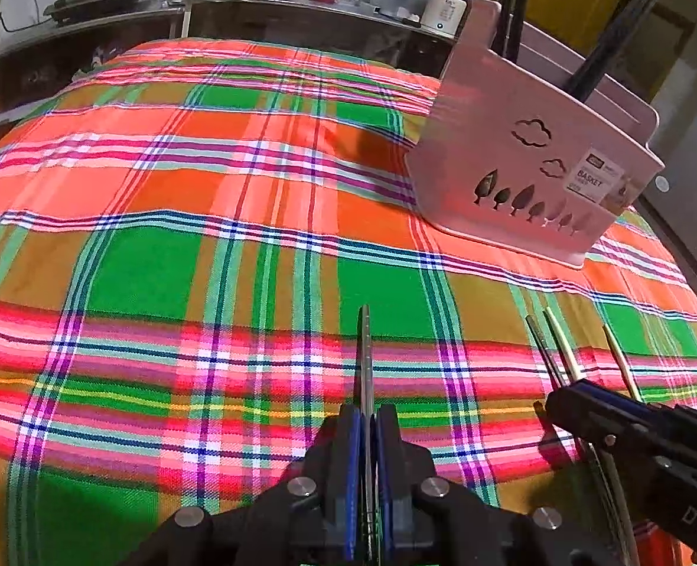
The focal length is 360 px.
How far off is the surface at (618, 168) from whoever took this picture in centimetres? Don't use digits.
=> Seventeen centimetres.
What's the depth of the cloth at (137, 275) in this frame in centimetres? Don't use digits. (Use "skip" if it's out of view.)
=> Thirteen centimetres.
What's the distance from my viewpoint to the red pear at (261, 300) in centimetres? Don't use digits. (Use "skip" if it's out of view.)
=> skip
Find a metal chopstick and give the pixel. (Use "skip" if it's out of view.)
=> (364, 345)
